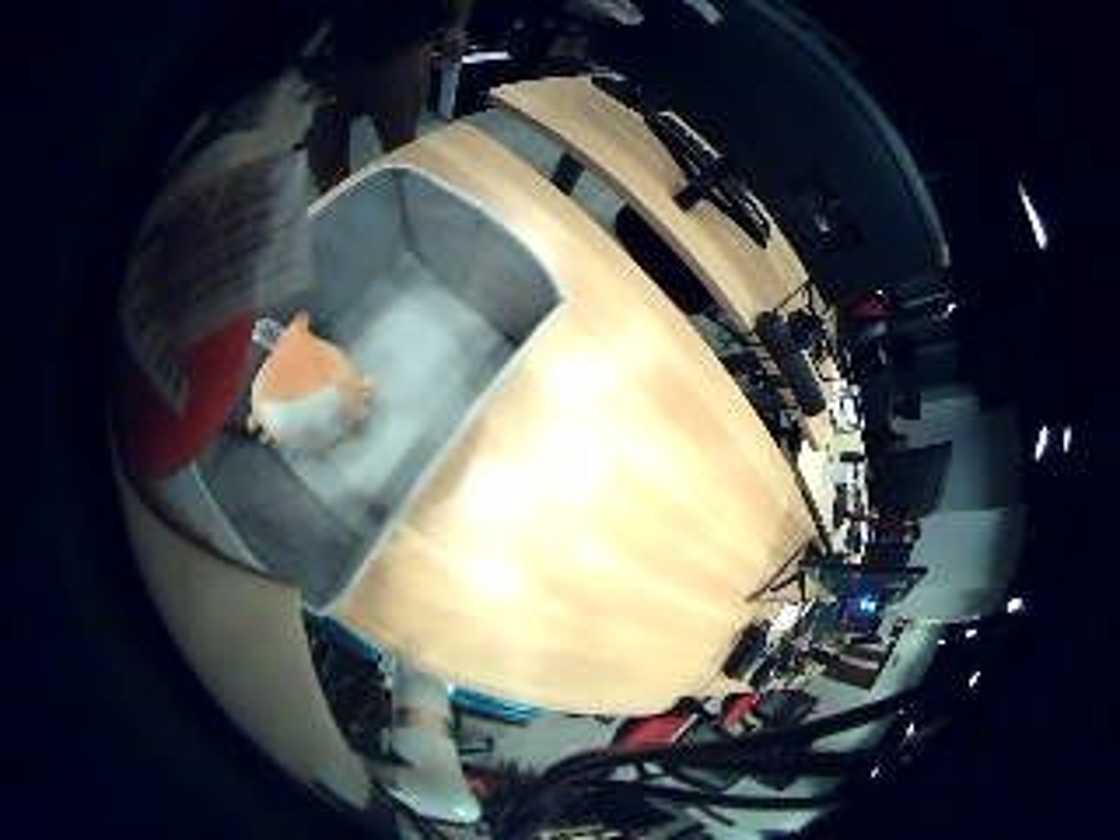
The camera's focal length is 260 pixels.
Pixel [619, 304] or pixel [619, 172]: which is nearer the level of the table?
pixel [619, 304]
